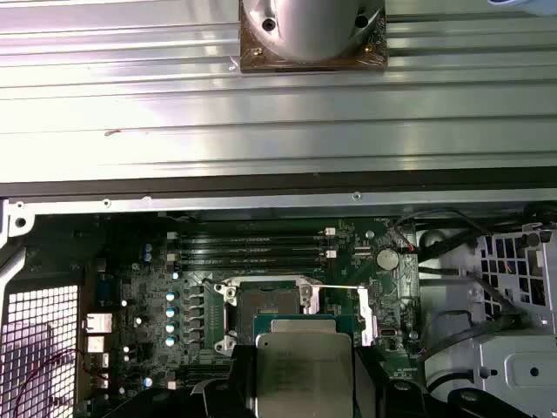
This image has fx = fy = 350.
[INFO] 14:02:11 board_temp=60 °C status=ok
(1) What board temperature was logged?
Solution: 60 °C
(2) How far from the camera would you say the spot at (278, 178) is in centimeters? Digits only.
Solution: 18.8
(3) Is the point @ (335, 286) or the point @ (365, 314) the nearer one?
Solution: point @ (365, 314)
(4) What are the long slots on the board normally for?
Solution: They normally hold memory modules.
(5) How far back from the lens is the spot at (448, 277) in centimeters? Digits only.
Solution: 33.8
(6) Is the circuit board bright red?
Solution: No, the circuit board is green.
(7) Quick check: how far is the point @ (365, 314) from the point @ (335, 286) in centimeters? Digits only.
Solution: 5.2
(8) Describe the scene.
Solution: A dark gripper holds a metal-topped processor over an open computer case with a circuit board inside. Ridged silver metal runs across the top of the view, and cables sit on the right side of the case.
